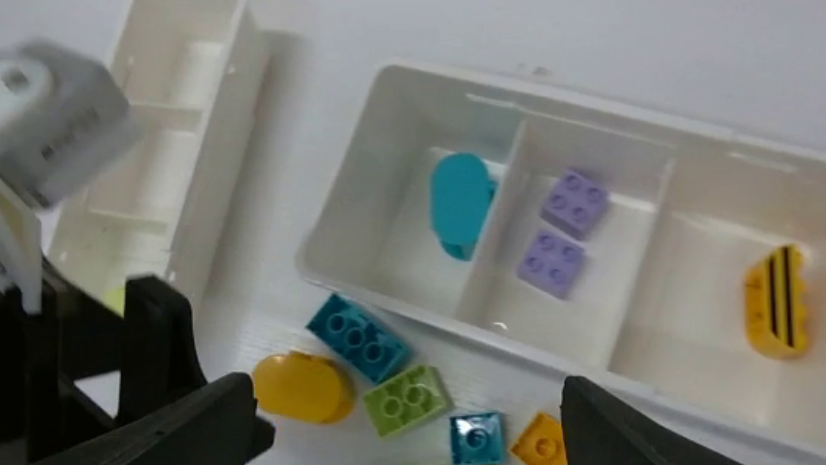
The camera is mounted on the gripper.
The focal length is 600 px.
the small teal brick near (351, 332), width 3.2 cm
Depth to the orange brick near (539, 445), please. 36.1 cm
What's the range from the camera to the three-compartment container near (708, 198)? 36.4 cm
